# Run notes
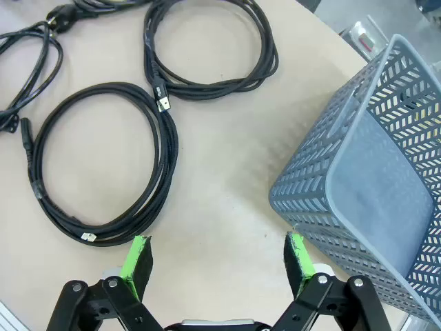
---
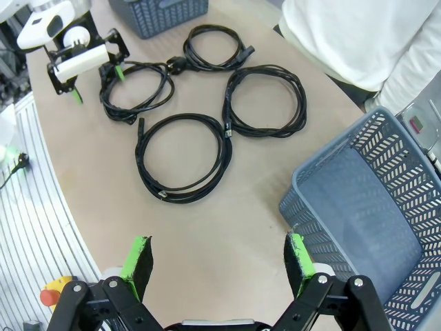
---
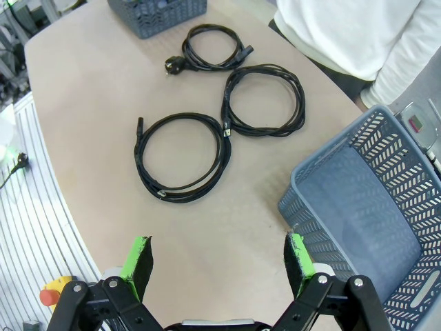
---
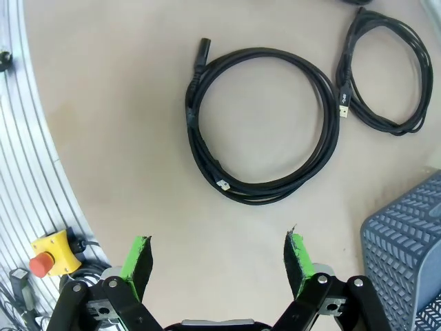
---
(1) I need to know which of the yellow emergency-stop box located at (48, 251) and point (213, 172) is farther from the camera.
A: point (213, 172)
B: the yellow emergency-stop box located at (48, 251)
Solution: B: the yellow emergency-stop box located at (48, 251)
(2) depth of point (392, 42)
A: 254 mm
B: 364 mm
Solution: A: 254 mm
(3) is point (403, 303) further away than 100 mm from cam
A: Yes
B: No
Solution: A: Yes
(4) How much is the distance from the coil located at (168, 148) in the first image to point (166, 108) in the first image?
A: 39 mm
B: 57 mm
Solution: A: 39 mm
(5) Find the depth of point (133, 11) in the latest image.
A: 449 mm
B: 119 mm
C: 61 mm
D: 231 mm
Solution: D: 231 mm
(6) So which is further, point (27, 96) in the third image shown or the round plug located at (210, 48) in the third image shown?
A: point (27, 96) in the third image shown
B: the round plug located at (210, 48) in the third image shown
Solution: A: point (27, 96) in the third image shown
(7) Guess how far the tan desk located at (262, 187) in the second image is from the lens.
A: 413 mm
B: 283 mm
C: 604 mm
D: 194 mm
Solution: A: 413 mm
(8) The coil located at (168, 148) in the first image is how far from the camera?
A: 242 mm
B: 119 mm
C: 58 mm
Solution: A: 242 mm
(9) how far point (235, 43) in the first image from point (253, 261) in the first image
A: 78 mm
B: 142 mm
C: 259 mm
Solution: C: 259 mm
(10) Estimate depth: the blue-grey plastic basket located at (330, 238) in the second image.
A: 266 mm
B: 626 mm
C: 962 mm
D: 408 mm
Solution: A: 266 mm
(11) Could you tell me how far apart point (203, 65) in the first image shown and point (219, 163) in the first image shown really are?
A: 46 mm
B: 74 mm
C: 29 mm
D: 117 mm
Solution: D: 117 mm
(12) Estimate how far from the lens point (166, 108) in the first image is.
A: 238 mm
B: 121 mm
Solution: A: 238 mm
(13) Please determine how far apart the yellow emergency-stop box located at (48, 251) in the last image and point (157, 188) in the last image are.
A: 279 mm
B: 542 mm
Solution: A: 279 mm
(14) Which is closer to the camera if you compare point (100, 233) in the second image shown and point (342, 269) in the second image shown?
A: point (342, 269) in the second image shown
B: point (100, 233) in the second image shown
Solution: A: point (342, 269) in the second image shown
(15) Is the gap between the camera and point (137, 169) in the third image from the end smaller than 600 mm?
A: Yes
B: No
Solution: A: Yes
